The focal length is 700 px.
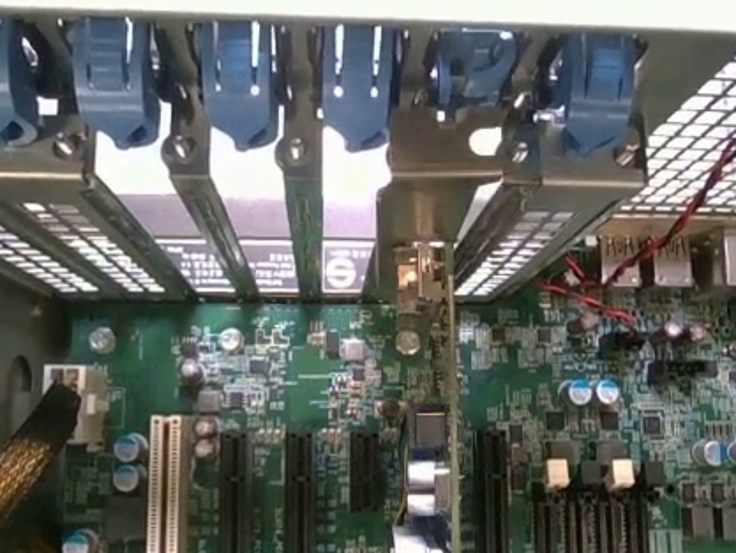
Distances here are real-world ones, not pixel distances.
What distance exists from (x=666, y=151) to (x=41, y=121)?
0.133 m

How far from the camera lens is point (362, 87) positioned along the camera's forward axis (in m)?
0.117

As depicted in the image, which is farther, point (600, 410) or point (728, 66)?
point (600, 410)

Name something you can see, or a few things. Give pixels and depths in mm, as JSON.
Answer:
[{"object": "card", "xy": [428, 477], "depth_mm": 157}]

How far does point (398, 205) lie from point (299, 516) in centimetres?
12.0

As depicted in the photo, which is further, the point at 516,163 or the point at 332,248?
the point at 332,248

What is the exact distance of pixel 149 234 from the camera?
0.163m

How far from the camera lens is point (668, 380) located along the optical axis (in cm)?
23.5

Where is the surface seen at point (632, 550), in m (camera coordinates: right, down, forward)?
(0.087, 0.089, 0.219)

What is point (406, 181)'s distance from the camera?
0.428 ft

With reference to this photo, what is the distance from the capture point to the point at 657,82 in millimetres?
125

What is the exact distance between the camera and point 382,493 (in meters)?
0.219

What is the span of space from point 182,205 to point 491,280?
3.77 inches

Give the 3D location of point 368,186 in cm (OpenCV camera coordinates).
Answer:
(0.0, -1.7, 13.8)

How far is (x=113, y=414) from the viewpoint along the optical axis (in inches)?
8.68

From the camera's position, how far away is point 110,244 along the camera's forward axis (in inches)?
6.58

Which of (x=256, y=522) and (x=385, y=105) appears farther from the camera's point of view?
(x=256, y=522)

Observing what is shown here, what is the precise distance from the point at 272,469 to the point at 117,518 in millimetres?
50
